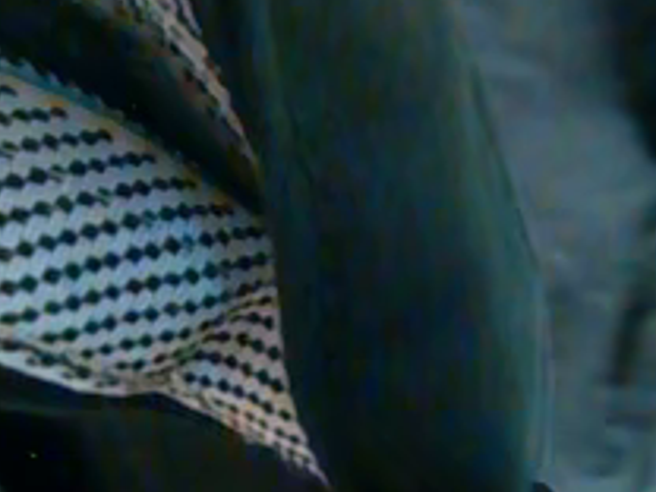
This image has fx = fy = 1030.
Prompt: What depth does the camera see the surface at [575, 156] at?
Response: 30.9 cm.

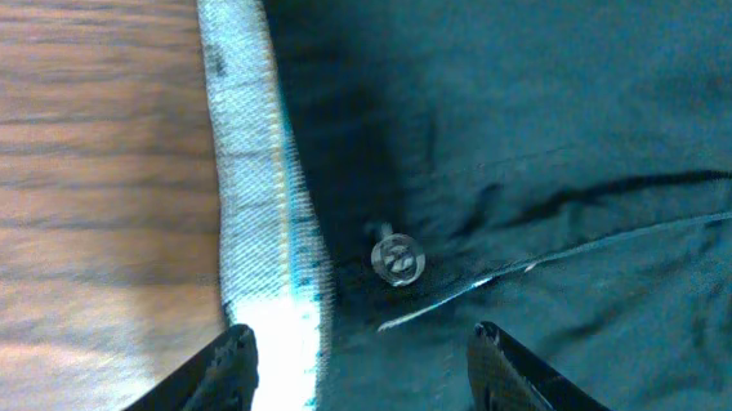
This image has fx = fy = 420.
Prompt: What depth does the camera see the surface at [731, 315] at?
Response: 16.7 cm.

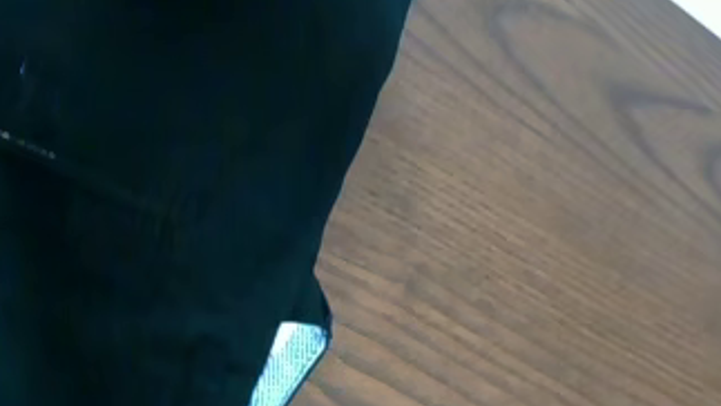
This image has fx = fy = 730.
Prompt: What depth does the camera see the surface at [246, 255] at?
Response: 27.4 cm.

